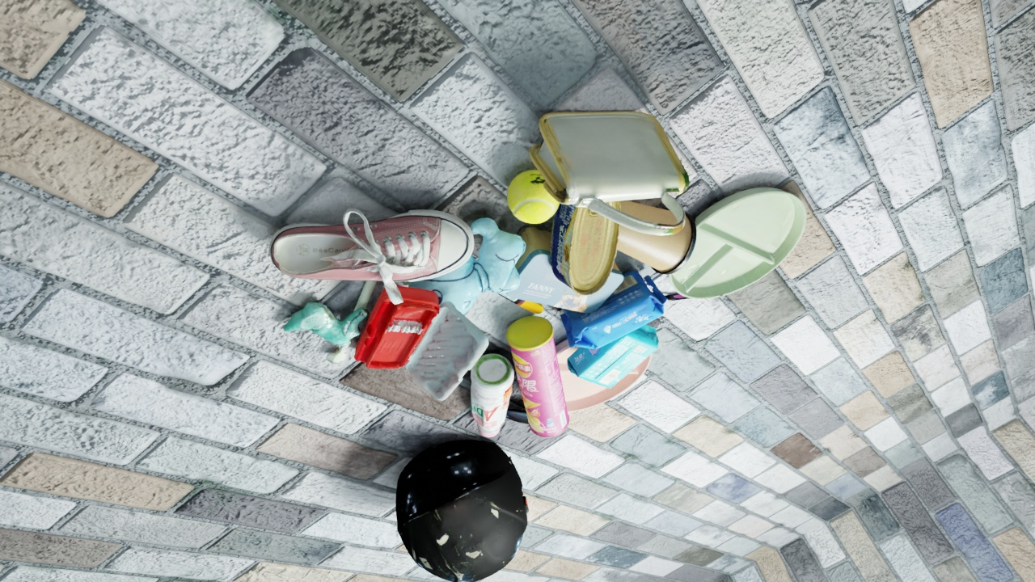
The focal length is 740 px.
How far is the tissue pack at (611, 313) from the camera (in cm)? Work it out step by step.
Edge pixels: (568, 341), (657, 287)
True span across the view ≈ 15.6 cm
Span in pixels = √((657 - 568)² + (341 - 287)²) = 104 px
Distance = focal length · true span / span in pixels = 740 · 15.6 / 104 = 111.0 cm
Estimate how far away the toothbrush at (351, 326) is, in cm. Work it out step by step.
Edge pixels: (375, 281), (327, 359)
True span across the view ≈ 12.3 cm
Span in pixels = √((375 - 327)² + (359 - 281)²) = 92 px
Distance = focal length · true span / span in pixels = 740 · 12.3 / 92 = 98.9 cm
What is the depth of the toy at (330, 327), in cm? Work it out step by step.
Edge pixels: (286, 322), (360, 333)
True span across the view ≈ 9.8 cm
Span in pixels = √((360 - 286)² + (333 - 322)²) = 75 px
Distance = focal length · true span / span in pixels = 740 · 9.8 / 75 = 96.7 cm
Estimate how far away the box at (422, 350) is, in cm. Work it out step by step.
Edge pixels: (368, 315), (474, 365)
True span across the view ≈ 15.7 cm
Span in pixels = √((474 - 368)² + (365 - 315)²) = 117 px
Distance = focal length · true span / span in pixels = 740 · 15.7 / 117 = 99.3 cm
